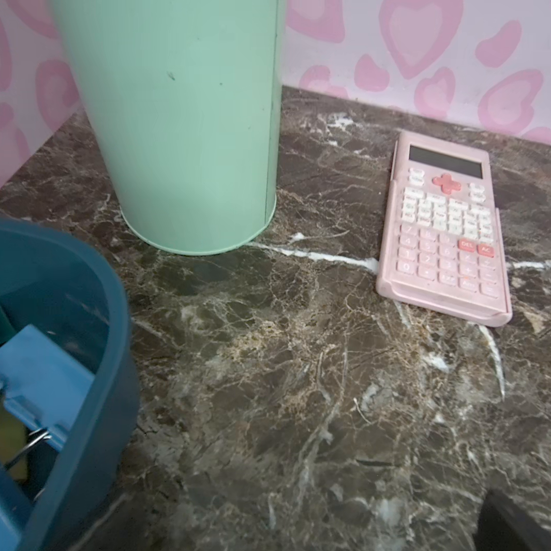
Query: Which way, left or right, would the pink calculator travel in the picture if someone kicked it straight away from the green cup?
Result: right
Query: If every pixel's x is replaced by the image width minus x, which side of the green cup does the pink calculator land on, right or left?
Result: left
